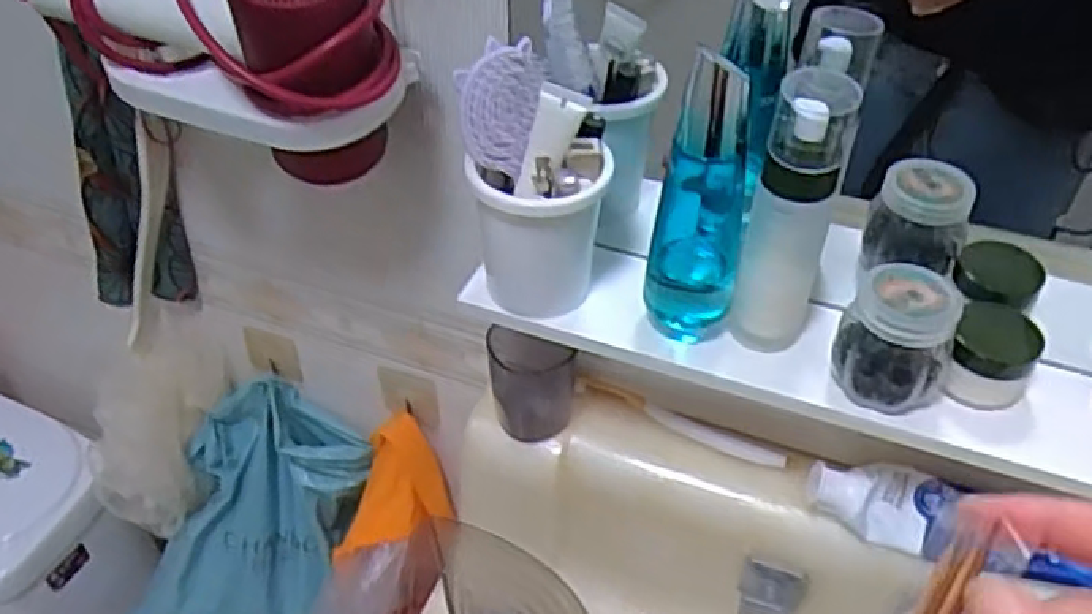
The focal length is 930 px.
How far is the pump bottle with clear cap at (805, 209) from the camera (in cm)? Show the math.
Edges: (828, 69), (757, 349)
Real size ~ 16.2 cm
Size in the image = sqrt((828 - 757)**2 + (349 - 69)**2) = 289 px
Distance = focal length * real size / size in the image = 930 * 16.2 / 289 = 52.1 cm
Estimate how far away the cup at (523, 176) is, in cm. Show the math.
Edges: (526, 37), (555, 316)
Real size ~ 17.0 cm
Size in the image = sqrt((555 - 526)**2 + (316 - 37)**2) = 281 px
Distance = focal length * real size / size in the image = 930 * 17.0 / 281 = 56.3 cm
